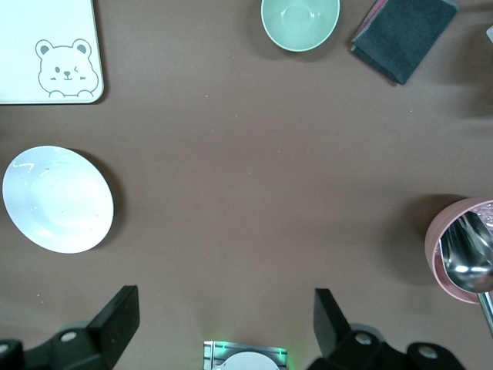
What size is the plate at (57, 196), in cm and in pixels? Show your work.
Real span ~ 22.6 cm
Edge pixels: (10, 163), (105, 234)
Span in the image = sqrt((105 - 10)**2 + (234 - 163)**2) = 119 px
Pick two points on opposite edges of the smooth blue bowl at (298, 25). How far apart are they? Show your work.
Real span ~ 11.4 cm
Edge pixels: (263, 25), (335, 25)
Span in the image = 335 - 263 = 72 px
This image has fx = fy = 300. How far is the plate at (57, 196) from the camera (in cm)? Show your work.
Distance = focal length * real span / span in the image = 300 * 22.6 / 119 = 57.0 cm
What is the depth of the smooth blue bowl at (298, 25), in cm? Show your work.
Distance = focal length * real span / span in the image = 300 * 11.4 / 72 = 47.5 cm
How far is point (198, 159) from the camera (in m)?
0.583
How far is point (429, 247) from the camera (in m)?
0.536
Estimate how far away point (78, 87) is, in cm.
55.7
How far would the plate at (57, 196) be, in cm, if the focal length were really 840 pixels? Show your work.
Distance = focal length * real span / span in the image = 840 * 22.6 / 119 = 159.5 cm
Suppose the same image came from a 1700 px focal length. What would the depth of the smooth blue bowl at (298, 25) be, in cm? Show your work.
Distance = focal length * real span / span in the image = 1700 * 11.4 / 72 = 269.2 cm
